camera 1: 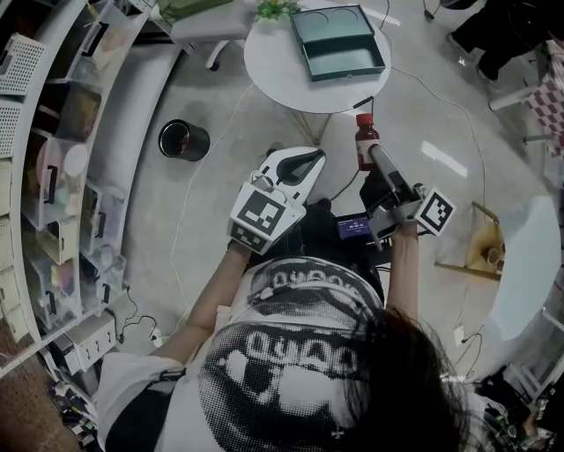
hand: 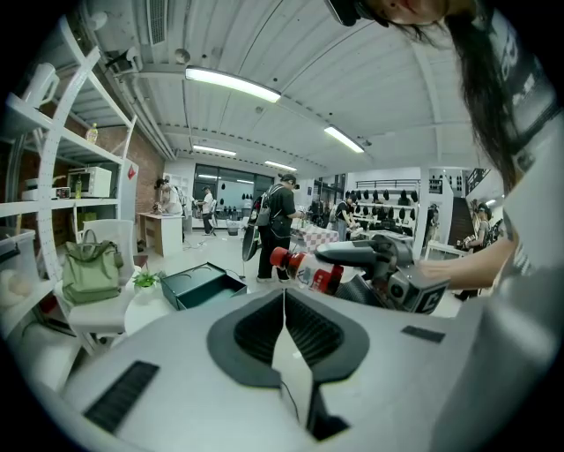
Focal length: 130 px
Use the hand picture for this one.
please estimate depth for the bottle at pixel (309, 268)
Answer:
about 0.16 m
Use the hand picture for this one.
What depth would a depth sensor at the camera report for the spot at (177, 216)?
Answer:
about 2.12 m
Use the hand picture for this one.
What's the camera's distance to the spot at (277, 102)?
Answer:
about 1.59 m
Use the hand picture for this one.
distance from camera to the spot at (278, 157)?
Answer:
about 4.01 m
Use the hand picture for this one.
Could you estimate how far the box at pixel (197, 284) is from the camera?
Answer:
about 0.42 m
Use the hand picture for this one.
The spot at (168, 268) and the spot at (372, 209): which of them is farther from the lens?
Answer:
the spot at (372, 209)
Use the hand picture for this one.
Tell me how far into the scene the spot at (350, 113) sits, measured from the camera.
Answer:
about 1.77 m
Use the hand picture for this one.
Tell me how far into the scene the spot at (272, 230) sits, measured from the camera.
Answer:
about 1.54 m
